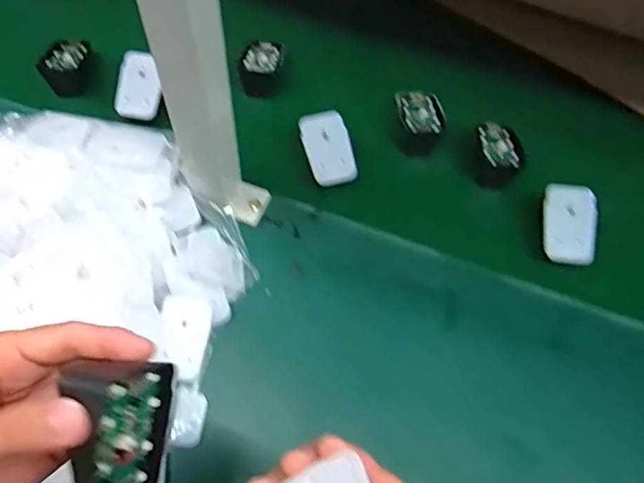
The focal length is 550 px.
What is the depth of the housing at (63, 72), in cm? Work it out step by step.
Edges: (63, 40), (63, 97)
Real size: about 6.4 cm
Size in the image = 97 - 40 = 57 px
Depth = focal length * real size / size in the image = 550 * 6.4 / 57 = 61.8 cm
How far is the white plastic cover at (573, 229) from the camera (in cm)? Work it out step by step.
Edges: (570, 184), (570, 265)
Real size: about 7.5 cm
Size in the image = 265 - 184 = 81 px
Depth = focal length * real size / size in the image = 550 * 7.5 / 81 = 50.9 cm
